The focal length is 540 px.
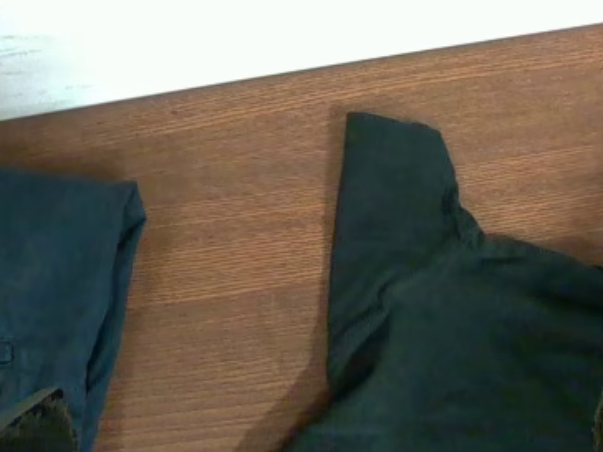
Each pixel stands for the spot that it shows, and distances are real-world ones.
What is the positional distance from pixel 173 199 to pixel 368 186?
5.29 inches

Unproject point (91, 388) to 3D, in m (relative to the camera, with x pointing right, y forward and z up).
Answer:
(-0.125, 0.331, -0.098)

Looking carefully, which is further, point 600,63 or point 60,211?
point 600,63

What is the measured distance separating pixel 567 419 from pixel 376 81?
0.255 metres

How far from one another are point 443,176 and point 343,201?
69 millimetres

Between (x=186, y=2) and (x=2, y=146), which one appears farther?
(x=2, y=146)

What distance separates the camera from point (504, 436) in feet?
1.051

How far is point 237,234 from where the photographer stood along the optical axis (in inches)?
14.45

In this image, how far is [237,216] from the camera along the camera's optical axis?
0.370 m

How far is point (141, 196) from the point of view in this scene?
1.246 feet

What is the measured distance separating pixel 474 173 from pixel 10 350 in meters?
0.306

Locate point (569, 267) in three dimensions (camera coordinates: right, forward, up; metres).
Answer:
(0.173, 0.335, -0.027)

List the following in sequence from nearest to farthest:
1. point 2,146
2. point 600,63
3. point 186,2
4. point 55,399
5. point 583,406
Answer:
point 55,399, point 186,2, point 583,406, point 600,63, point 2,146

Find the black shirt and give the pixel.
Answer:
(385, 224)

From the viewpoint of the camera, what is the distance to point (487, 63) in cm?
37.4

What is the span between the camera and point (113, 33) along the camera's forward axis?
31.8 centimetres

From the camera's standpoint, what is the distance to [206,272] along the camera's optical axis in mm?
364

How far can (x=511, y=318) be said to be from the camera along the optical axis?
333mm
